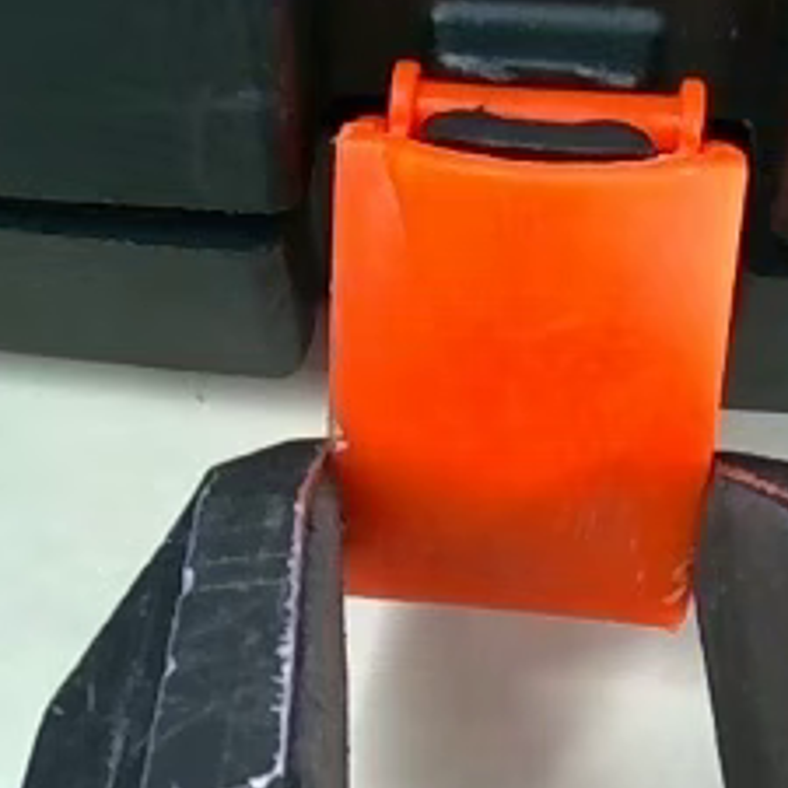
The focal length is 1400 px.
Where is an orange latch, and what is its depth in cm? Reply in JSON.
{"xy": [520, 362], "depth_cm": 9.1}
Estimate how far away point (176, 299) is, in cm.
11.7
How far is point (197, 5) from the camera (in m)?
0.090
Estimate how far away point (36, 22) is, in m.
0.093
